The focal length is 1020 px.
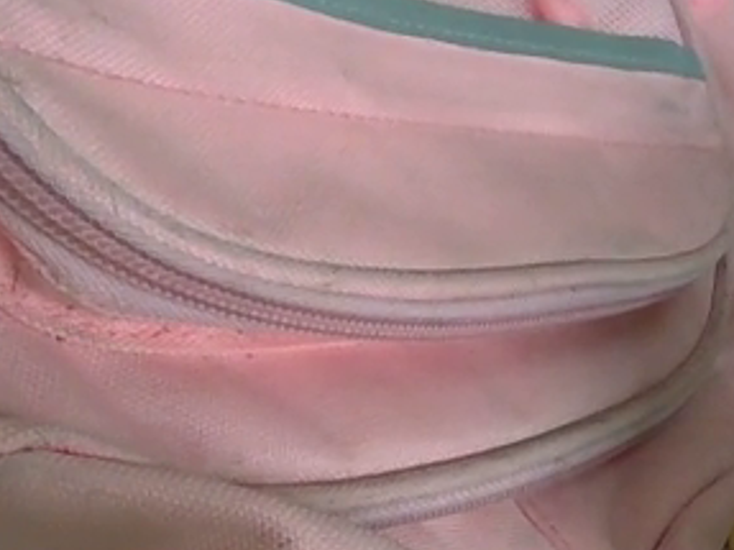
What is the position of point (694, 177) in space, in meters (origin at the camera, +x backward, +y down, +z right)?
(-0.228, -0.022, 0.073)

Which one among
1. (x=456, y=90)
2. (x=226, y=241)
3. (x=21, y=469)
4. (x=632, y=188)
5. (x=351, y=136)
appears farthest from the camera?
(x=632, y=188)

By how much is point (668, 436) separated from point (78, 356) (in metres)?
0.130

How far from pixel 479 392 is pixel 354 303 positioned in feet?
0.112

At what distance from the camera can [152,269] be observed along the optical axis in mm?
121

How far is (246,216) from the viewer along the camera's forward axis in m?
0.132

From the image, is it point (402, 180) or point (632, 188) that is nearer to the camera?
point (402, 180)

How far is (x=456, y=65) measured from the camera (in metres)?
0.179

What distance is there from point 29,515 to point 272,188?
54 millimetres

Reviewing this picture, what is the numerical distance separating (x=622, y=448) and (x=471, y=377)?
45 mm

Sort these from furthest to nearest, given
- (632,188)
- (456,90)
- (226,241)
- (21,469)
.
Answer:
1. (632,188)
2. (456,90)
3. (226,241)
4. (21,469)

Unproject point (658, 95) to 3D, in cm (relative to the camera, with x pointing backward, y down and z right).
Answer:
(-22.7, -4.0, 6.5)

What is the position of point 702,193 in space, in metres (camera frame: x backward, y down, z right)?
(-0.227, -0.018, 0.075)

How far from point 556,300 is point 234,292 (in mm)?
66

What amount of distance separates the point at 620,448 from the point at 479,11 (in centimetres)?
8.7

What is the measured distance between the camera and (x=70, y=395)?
11.6 centimetres

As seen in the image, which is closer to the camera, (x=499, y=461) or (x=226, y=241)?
(x=226, y=241)

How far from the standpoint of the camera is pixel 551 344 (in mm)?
183

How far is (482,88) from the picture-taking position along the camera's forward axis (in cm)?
18.3

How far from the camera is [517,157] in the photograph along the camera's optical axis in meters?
0.183

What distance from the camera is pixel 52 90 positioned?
11.6cm

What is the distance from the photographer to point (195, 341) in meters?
0.130

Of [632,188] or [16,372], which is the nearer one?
[16,372]
